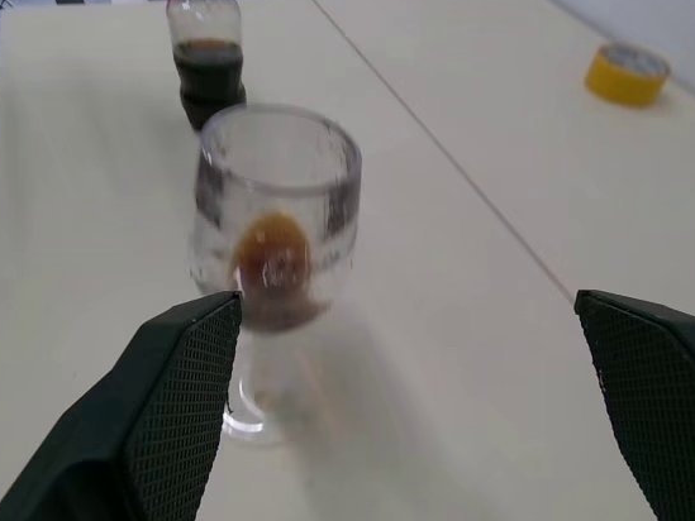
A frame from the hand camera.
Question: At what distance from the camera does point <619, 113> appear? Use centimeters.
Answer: I'd estimate 55.2 cm.

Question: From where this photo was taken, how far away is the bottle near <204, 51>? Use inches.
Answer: Maybe 15.6 in.

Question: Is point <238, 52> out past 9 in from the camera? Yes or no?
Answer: Yes

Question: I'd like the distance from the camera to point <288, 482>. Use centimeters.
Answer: 25.9 cm or so.

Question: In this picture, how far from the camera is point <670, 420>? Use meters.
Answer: About 0.072 m from the camera.

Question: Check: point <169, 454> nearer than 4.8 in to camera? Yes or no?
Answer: Yes

